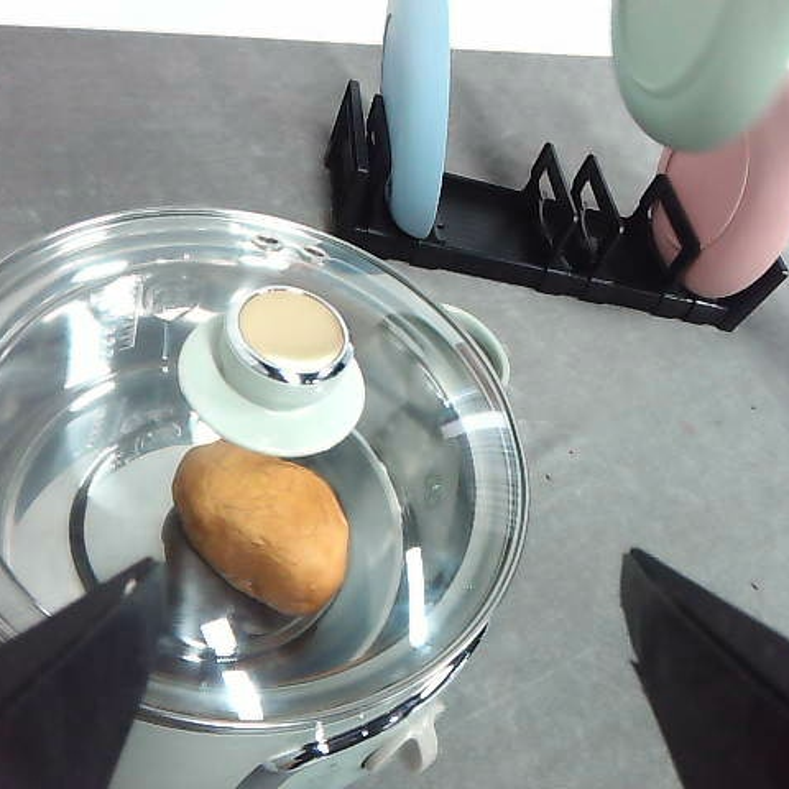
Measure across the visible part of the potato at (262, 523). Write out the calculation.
Actual span ≈ 8.9 cm
Endpoints: (176, 474), (346, 571)
Span in pixels = sqrt((346 - 176)^2 + (571 - 474)^2) = 196 px
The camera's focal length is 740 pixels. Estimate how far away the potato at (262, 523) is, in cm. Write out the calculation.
Distance = focal length * actual span / span in pixels = 740 * 8.9 / 196 = 33.6 cm
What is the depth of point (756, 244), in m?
0.619
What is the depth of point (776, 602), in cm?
54.4
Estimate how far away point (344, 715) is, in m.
0.256
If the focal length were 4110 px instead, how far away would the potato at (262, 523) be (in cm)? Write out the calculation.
Distance = focal length * actual span / span in pixels = 4110 * 8.9 / 196 = 186.6 cm
